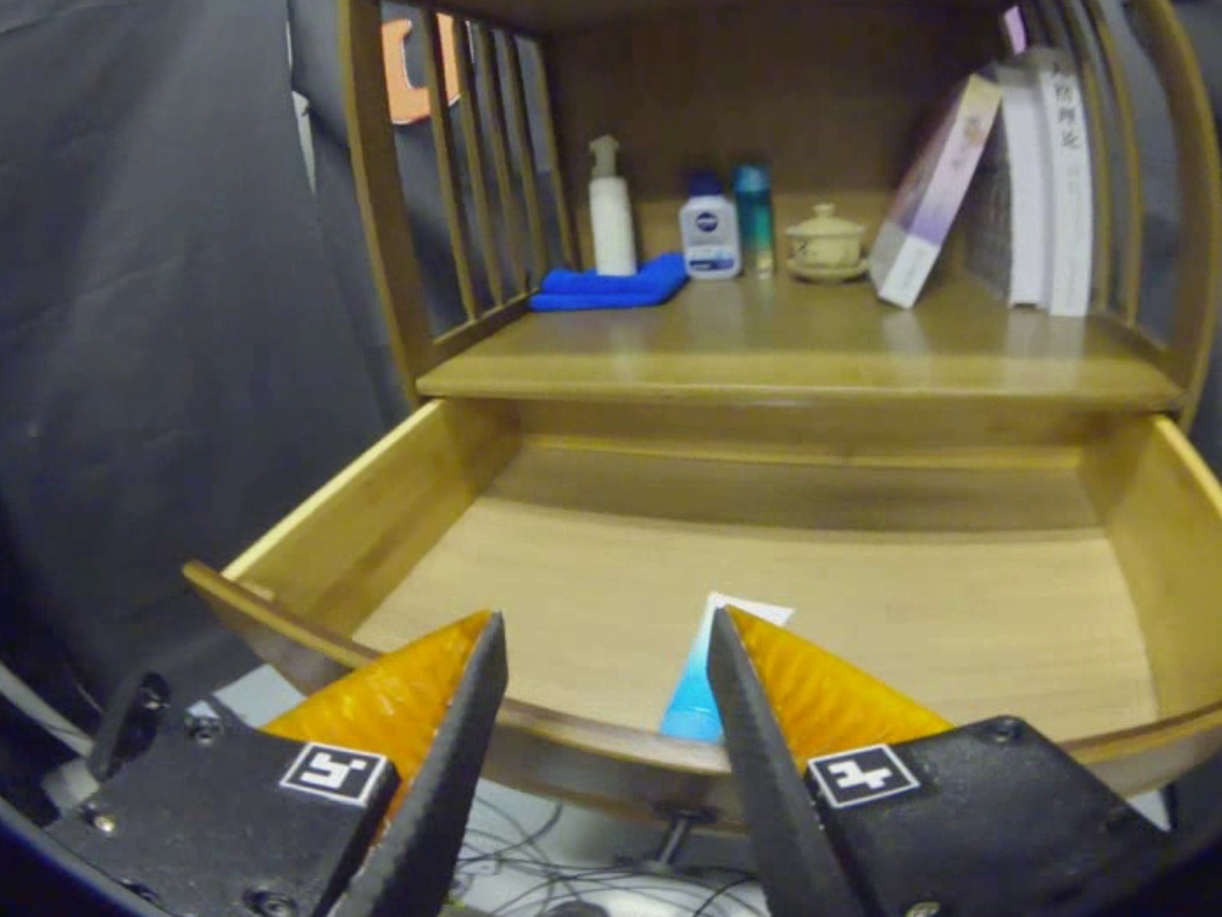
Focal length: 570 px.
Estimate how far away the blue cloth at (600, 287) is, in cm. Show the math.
True span ≈ 15.9 cm
Edge pixels: (532, 297), (686, 275)
Span in the image = √((686 - 532)² + (297 - 275)²) = 156 px
Depth = focal length · true span / span in the image = 570 · 15.9 / 156 = 58.1 cm
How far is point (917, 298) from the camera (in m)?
0.449
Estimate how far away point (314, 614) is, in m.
0.276
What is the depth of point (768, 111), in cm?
52.5
